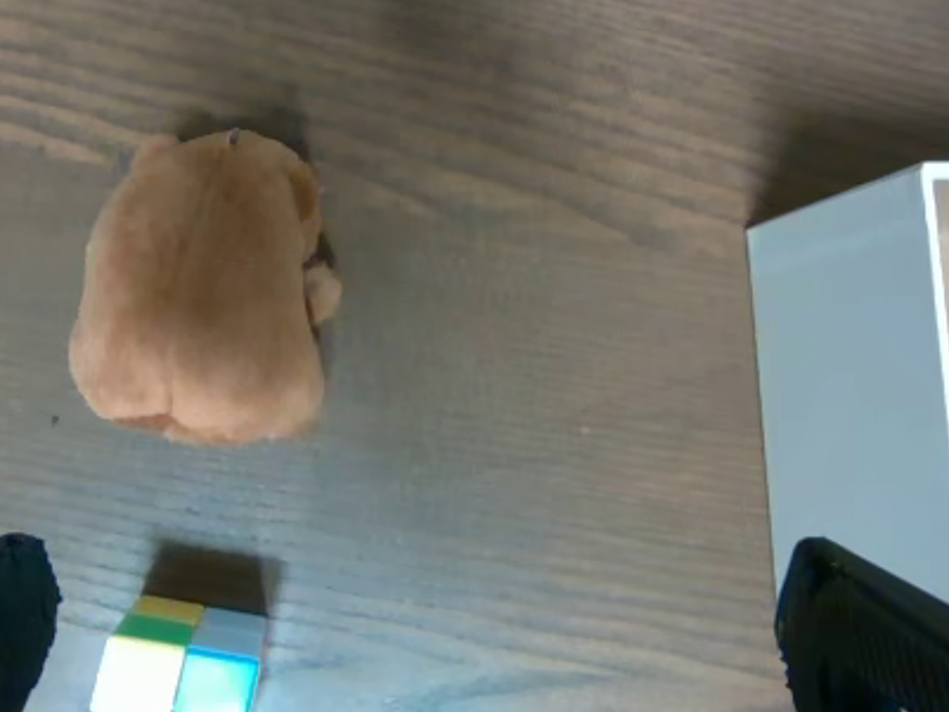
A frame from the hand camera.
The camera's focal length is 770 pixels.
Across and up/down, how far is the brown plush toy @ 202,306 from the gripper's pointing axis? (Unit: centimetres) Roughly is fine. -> 6 centimetres left / 3 centimetres down
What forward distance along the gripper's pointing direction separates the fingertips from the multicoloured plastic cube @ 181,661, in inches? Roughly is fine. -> 4 inches
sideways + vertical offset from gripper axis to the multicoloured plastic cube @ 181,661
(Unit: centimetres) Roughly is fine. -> 7 centimetres left / 14 centimetres down
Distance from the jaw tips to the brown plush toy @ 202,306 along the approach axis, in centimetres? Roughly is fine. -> 14 centimetres
